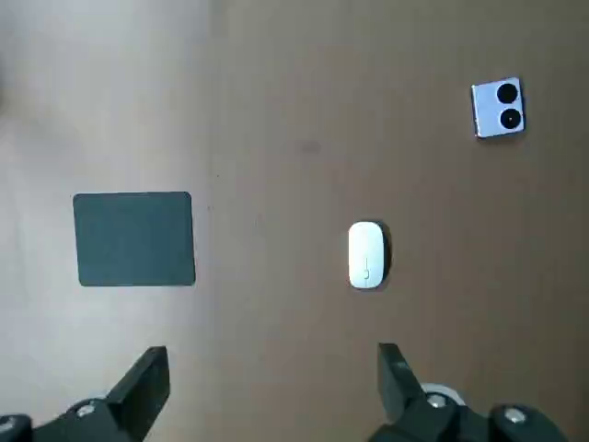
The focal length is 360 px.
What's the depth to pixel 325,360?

Approximately 0.626 meters.

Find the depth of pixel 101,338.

That's 0.633 meters.

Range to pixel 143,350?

Around 0.633 meters.

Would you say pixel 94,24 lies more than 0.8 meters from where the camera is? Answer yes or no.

no

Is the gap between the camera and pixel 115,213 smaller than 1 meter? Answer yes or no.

yes

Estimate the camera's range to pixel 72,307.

Roughly 0.629 meters from the viewpoint.

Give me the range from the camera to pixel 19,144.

I'd say 0.606 meters.

